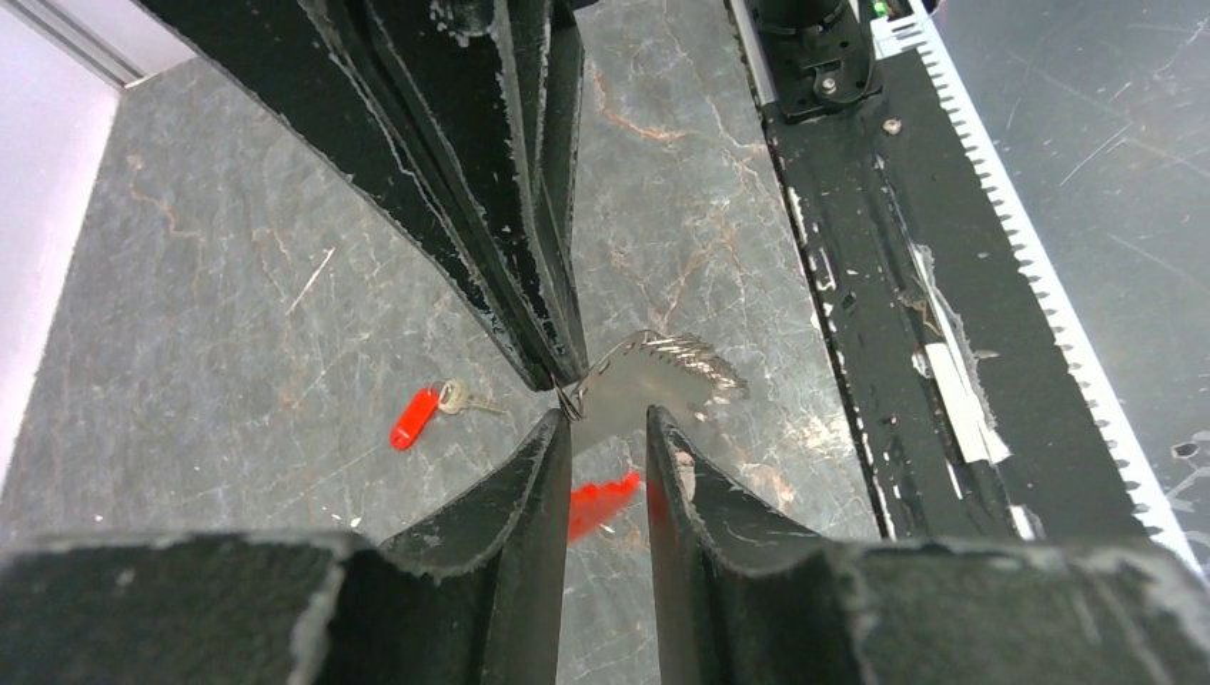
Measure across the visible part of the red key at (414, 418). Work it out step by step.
True span ≈ 4.8 cm
Edges: (394, 447), (434, 390)
Apparent span = sqrt((434 - 394)^2 + (447 - 390)^2) = 70 px
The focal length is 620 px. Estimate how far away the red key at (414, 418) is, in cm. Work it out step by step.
Distance = focal length * true span / apparent span = 620 * 4.8 / 70 = 42.5 cm
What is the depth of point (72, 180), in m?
0.684
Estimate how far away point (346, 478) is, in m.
0.439
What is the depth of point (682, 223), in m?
0.437
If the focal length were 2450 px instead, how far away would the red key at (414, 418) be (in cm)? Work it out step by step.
Distance = focal length * true span / apparent span = 2450 * 4.8 / 70 = 168.0 cm
